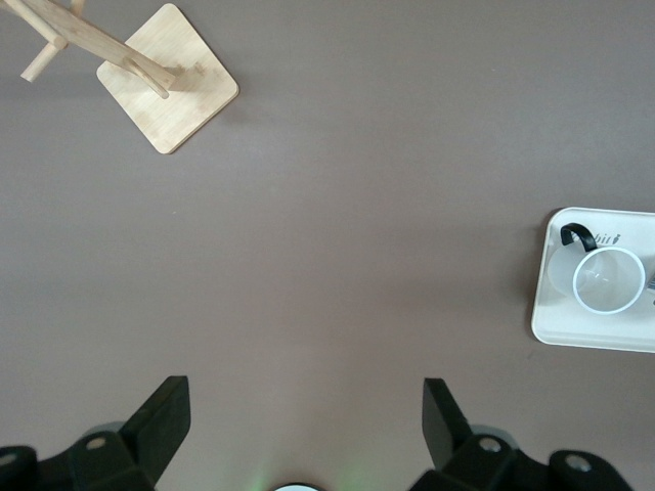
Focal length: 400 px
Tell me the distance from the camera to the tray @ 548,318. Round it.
Approx. 0.63 m.
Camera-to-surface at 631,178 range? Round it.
Approx. 0.59 m.
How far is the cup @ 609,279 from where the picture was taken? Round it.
Approx. 0.60 m.
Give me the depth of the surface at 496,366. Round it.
Approx. 0.65 m.
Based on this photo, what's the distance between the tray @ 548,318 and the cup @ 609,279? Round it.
Approx. 0.11 m.
